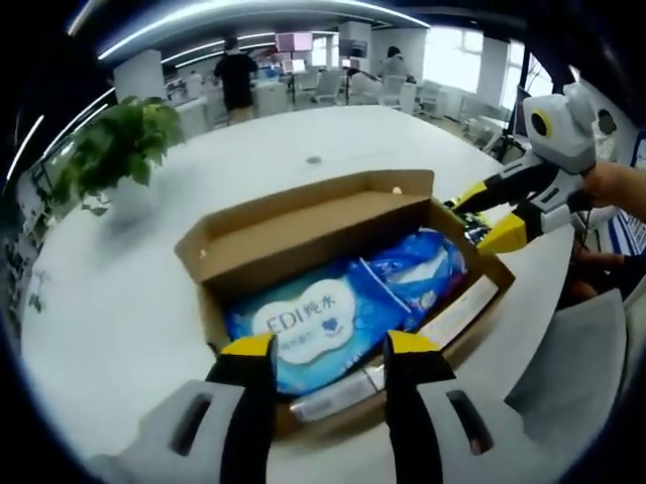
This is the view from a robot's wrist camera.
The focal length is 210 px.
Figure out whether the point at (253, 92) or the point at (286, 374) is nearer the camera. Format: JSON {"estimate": "point at (286, 374)"}
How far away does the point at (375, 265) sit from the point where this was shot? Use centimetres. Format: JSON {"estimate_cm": 23.6}
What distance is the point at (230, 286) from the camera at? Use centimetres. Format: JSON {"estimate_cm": 19.0}
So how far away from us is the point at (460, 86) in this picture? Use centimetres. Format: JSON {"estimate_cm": 310.4}
